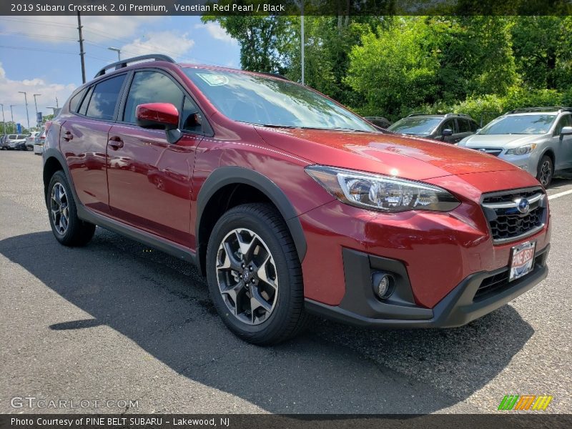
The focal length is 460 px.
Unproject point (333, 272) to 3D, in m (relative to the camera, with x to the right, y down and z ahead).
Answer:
(0.23, 0.28, 2.25)

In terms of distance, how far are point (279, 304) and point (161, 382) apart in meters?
0.71

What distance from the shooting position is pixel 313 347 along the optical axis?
2.69 m

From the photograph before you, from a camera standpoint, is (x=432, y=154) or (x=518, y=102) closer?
(x=432, y=154)

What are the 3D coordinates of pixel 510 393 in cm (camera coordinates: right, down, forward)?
(109, 87, 224)

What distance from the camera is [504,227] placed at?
237 centimetres

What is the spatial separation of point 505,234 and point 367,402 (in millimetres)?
1101

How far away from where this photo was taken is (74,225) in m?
4.60

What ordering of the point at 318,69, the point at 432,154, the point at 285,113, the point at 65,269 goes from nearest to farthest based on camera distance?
the point at 432,154, the point at 285,113, the point at 65,269, the point at 318,69

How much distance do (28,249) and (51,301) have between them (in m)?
1.71

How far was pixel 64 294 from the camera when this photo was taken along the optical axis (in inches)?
138

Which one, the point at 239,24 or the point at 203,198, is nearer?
the point at 203,198

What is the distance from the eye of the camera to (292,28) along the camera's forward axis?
111ft

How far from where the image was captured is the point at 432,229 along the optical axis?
2119mm

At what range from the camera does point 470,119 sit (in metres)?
12.9

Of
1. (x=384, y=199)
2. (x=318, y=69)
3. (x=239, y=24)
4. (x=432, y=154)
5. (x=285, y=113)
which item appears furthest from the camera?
(x=239, y=24)

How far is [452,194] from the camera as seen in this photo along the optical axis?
223 centimetres

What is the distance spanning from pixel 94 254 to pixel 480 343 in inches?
141

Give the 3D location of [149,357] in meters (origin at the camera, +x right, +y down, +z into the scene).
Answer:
(-0.76, 0.80, 2.57)

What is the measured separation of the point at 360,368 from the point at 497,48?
71.6 ft

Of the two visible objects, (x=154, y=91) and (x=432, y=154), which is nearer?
(x=432, y=154)

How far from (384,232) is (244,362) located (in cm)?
107

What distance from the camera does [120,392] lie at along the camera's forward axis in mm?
2230
